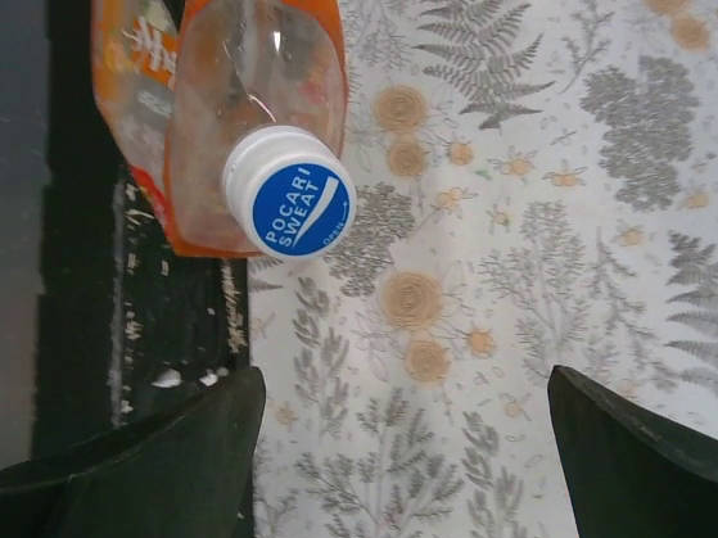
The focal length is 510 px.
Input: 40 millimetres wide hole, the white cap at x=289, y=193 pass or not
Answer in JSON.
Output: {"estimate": true}
